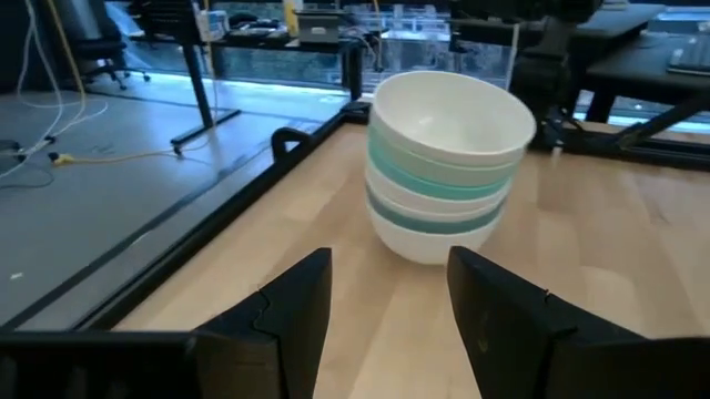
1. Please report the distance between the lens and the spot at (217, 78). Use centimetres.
~400.8 cm
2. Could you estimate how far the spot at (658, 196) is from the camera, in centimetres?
~51.7 cm
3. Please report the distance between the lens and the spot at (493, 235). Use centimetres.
~45.2 cm
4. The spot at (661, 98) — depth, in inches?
~32.3 in
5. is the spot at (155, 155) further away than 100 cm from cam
yes
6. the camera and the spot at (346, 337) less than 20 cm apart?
no
